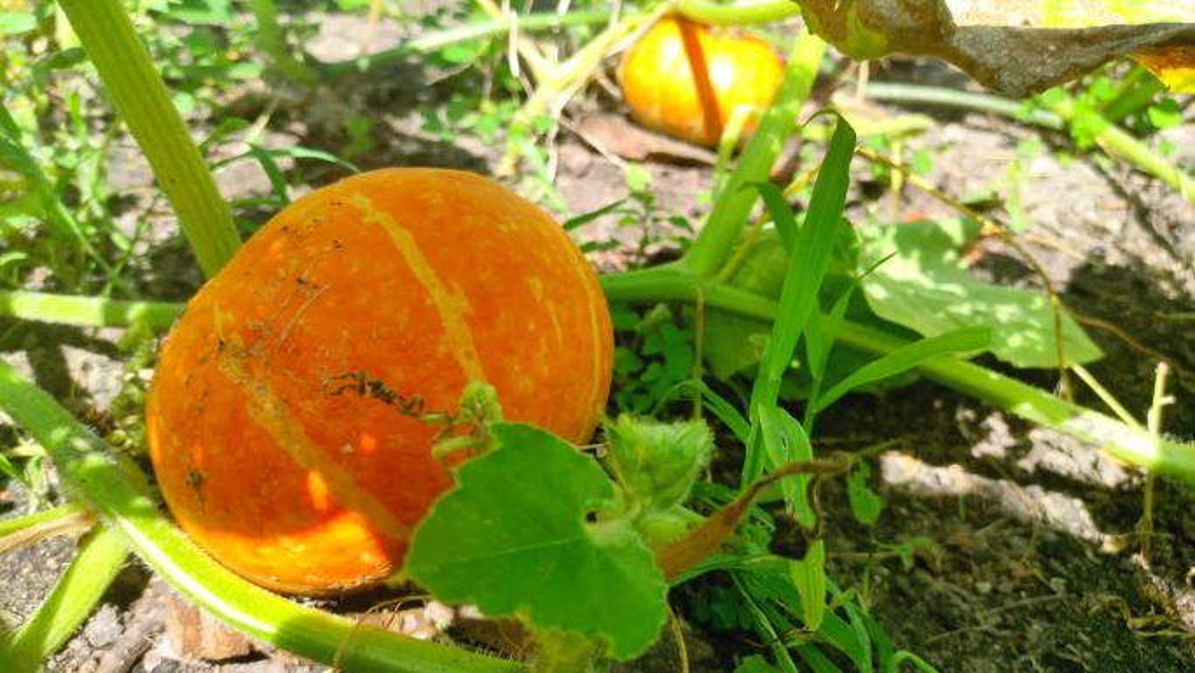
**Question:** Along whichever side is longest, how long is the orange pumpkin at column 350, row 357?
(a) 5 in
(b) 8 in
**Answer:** (b)

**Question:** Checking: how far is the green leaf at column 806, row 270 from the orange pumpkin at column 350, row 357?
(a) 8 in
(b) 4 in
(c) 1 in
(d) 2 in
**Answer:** (a)

